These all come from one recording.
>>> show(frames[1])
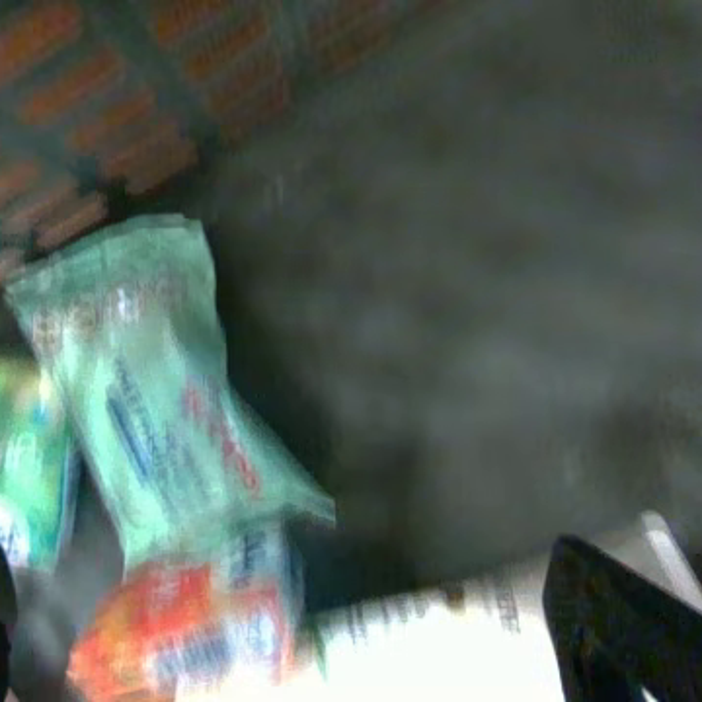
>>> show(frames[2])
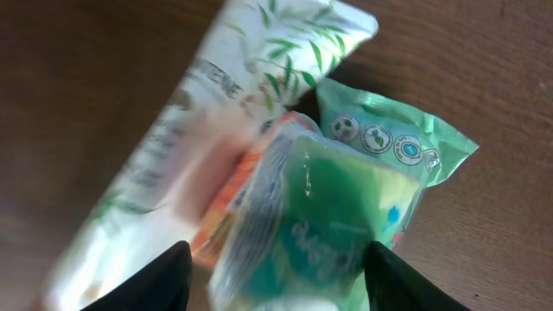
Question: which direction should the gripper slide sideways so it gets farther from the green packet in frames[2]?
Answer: left

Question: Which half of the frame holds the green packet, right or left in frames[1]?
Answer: left

